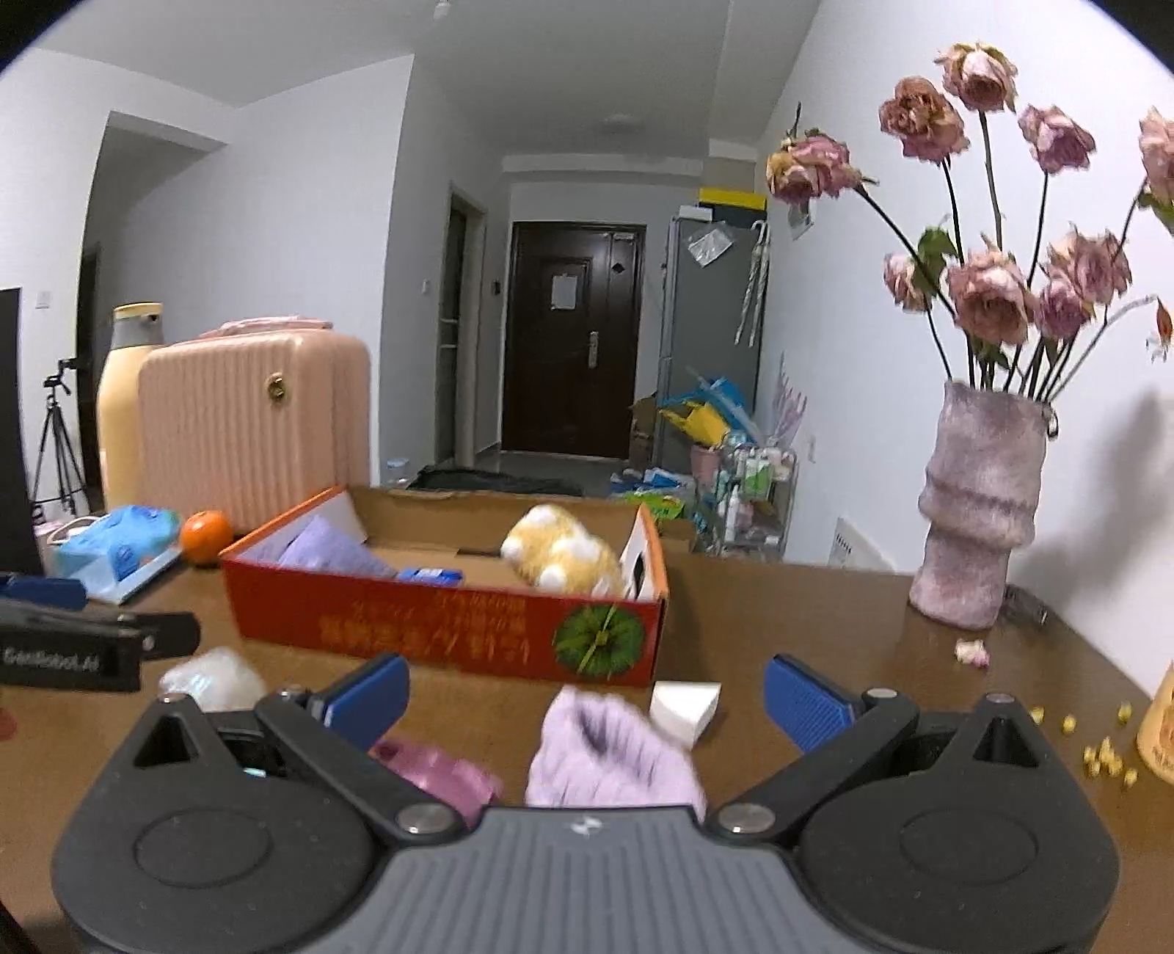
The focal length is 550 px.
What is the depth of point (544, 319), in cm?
447.5
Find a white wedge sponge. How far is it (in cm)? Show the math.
Location: (683, 704)
Endpoints: (649, 706), (712, 719)
Span in the image = √((712 - 649)² + (719 - 706)²) = 64 px
Physical span ≈ 3.9 cm
Depth = focal length · physical span / span in the image = 550 · 3.9 / 64 = 33.5 cm
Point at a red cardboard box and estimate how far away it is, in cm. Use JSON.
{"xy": [456, 624], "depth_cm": 34.0}
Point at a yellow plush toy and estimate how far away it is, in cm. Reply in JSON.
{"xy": [562, 558], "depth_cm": 36.1}
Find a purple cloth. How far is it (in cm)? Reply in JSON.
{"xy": [323, 550], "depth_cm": 41.8}
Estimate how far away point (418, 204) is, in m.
2.597
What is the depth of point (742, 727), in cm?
31.8
